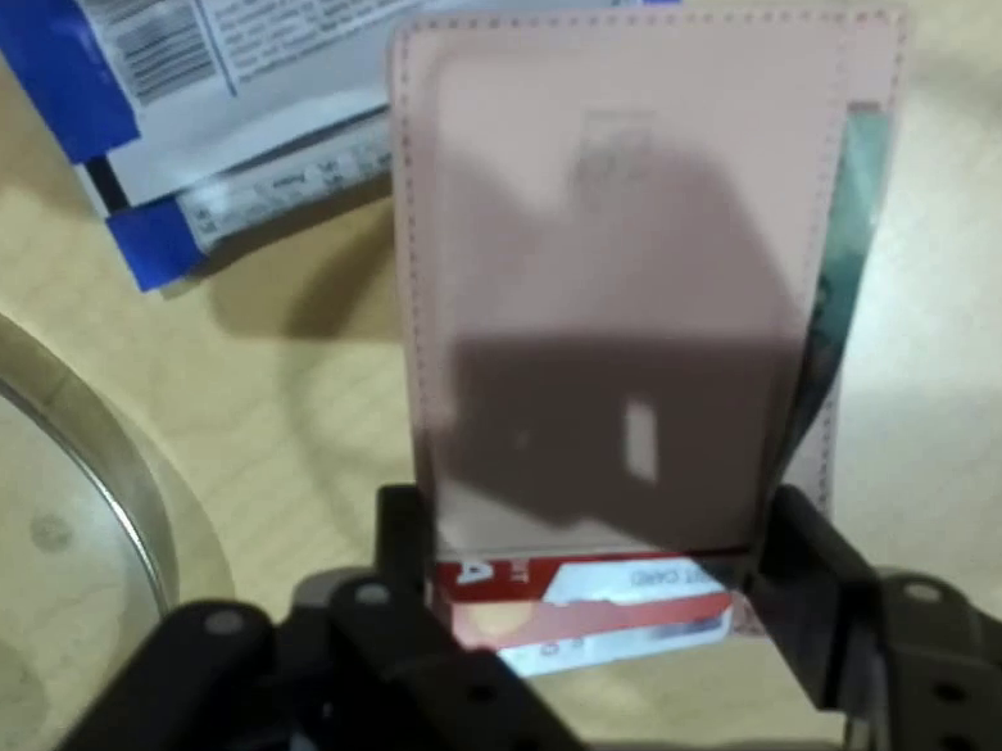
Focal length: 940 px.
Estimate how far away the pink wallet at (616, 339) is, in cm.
14.5
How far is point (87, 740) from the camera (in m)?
0.10
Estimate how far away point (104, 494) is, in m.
0.23
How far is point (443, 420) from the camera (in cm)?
14.7
